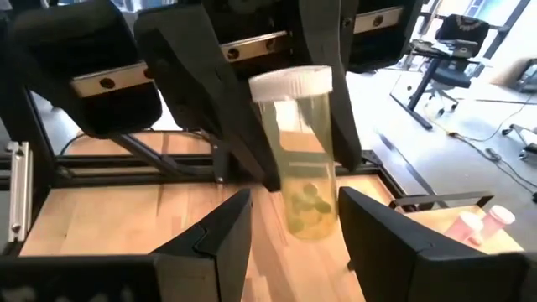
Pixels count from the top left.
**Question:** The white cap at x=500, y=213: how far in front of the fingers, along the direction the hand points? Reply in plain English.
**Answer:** The white cap at x=500, y=213 lies ahead of the gripper tips, along the gripper axis, by 21cm.

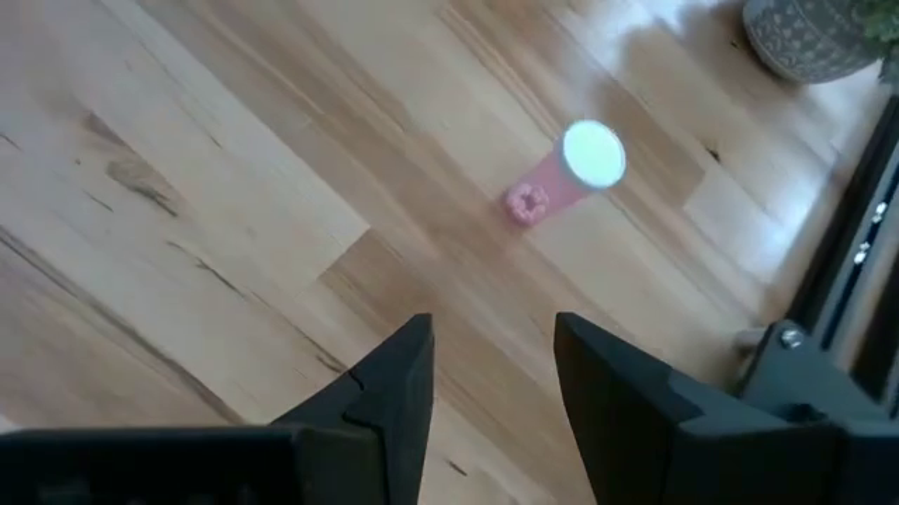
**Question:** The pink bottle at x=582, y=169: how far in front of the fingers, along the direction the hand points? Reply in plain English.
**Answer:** The pink bottle at x=582, y=169 lies ahead of the gripper tips, along the gripper axis, by 7cm.

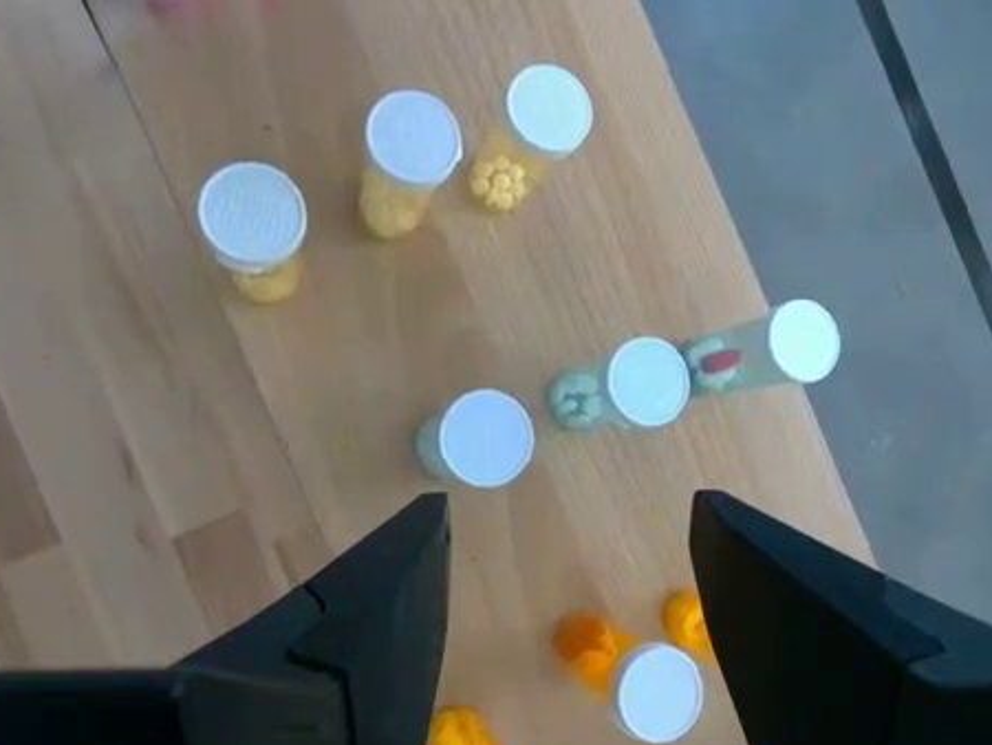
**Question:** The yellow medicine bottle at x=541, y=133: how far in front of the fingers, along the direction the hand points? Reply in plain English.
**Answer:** The yellow medicine bottle at x=541, y=133 lies ahead of the gripper tips, along the gripper axis, by 12cm.

